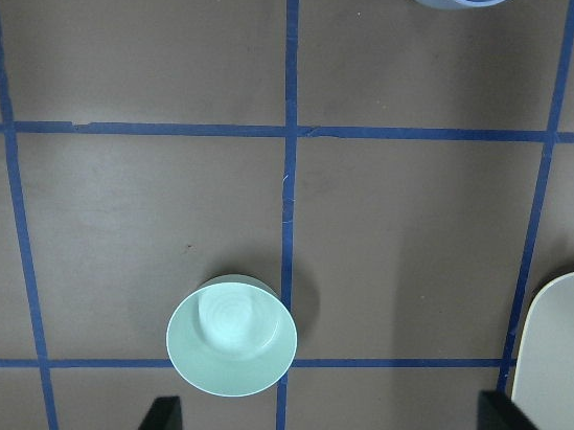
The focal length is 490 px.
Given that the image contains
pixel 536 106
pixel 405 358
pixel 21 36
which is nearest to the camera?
pixel 21 36

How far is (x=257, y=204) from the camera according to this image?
0.446 m

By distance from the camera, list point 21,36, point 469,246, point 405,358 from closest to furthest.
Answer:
point 21,36
point 469,246
point 405,358

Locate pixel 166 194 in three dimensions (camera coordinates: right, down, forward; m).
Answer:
(-0.109, -0.019, 0.440)

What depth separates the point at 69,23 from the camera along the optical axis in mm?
397

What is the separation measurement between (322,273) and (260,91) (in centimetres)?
17.8

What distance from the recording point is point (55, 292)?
1.510 feet

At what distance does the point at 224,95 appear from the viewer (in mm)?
418

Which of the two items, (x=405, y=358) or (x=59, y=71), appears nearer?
(x=59, y=71)

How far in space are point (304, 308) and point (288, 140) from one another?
0.541 feet

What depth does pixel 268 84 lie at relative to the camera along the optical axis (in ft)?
1.368

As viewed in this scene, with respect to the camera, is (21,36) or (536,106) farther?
(536,106)

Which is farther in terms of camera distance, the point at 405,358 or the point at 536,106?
the point at 405,358

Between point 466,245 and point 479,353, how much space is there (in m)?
0.123

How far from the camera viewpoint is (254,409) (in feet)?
1.662

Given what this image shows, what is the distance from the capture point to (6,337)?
18.54 inches

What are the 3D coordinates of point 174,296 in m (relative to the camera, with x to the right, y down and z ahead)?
(-0.109, 0.079, 0.466)

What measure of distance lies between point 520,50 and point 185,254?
0.346m

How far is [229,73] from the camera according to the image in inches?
16.26

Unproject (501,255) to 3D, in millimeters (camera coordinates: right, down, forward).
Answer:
(208, 40, 469)

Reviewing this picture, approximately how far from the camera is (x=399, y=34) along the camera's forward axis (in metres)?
0.409

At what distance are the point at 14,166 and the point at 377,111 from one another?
322 millimetres

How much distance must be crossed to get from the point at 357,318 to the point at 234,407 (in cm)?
16.1
